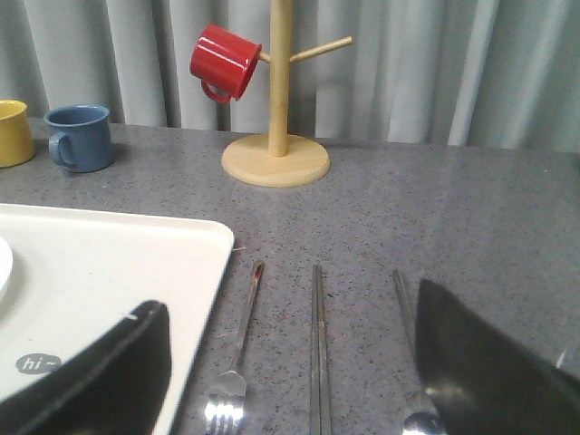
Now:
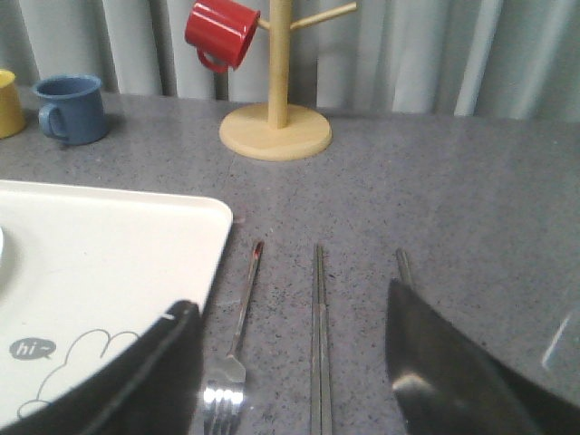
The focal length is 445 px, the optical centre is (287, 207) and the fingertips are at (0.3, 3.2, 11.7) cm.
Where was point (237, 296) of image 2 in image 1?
[238, 315]
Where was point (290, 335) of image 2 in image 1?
[290, 352]
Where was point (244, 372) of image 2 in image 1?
[244, 386]
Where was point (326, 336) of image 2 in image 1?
[325, 352]
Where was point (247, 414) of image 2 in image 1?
[248, 426]
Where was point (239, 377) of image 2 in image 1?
[240, 391]
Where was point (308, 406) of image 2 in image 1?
[308, 419]
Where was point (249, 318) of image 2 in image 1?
[250, 335]
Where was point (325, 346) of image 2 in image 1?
[324, 362]
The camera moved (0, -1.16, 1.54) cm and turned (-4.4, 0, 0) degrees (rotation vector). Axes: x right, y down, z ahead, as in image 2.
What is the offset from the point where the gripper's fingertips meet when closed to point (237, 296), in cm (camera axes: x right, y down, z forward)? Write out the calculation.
Match in image 1: (238, 315)
Lens distortion: small
With the camera's turn undone = (238, 315) rotated by (4.4, 0, 0) degrees = (239, 279)
Disparity in y = 279 − 296 = -17 px
Pixels from centre = 279 − 207 = 72 px
Depth = (focal length × move down − pixels from centre × move ahead) ÷ disparity = (445 × (-1.16) − 72 × 1.54) ÷ (-17) = (-516.2 − 110.88) ÷ (-17) = -627.08 ÷ (-17) = 36.9 cm
Right of the camera = (x − centre x) × depth ÷ focal length = (237 − 287) × 36.9 ÷ 445 = -4.1 cm
Down from the camera = (y − centre y) × depth ÷ focal length = (296 − 207) × 36.9 ÷ 445 = 7.4 cm
Offset = (right, down, depth) − fingertips = (-4.1, 7.4, 36.9) − (0.3, 3.2, 11.7) = (-4.4, 4.2, 25.2) cm
Between the fingers? no
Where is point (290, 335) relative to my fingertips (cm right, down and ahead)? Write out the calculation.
Match in image 1: (290, 352)
Lens distortion: small
With the camera's turn undone = (290, 352) rotated by (4.4, 0, 0) degrees = (290, 315)
Disparity in y = 315 − 335 = -20 px
Pixels from centre = 315 − 207 = 108 px
Depth = (focal length × move down − pixels from centre × move ahead) ÷ disparity = (445 × (-1.16) − 108 × 1.54) ÷ (-20) = (-516.2 − 166.32) ÷ (-20) = -682.52 ÷ (-20) = 34.1 cm
Right of the camera = (x − centre x) × depth ÷ focal length = (290 − 287) × 34.1 ÷ 445 = 0.2 cm
Down from the camera = (y − centre y) × depth ÷ focal length = (335 − 207) × 34.1 ÷ 445 = 9.8 cm
Offset = (right, down, depth) − fingertips = (0.2, 9.8, 34.1) − (0.3, 3.2, 11.7) = (-0.1, 6.6, 22.4) cm
Between the fingers? no
